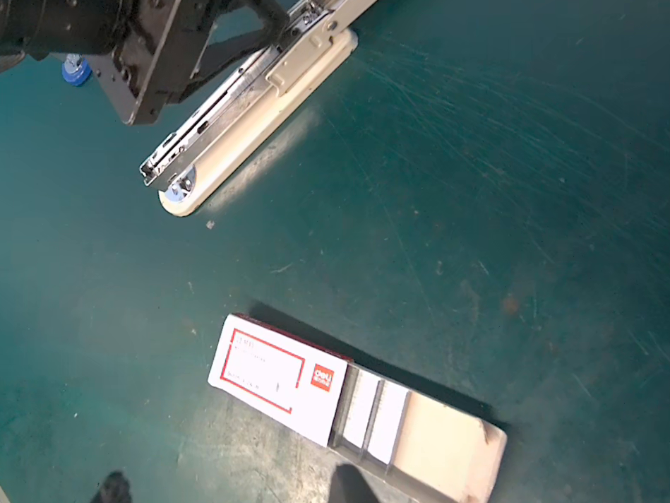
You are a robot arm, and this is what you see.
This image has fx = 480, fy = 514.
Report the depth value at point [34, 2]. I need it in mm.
Around 138 mm.
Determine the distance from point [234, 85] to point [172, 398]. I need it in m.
Close to 0.18 m.
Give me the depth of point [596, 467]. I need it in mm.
I'd say 205 mm.
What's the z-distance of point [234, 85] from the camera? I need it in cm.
Around 26 cm.
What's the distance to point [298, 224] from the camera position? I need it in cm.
Close to 27 cm.
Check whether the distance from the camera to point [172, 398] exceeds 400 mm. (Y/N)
N
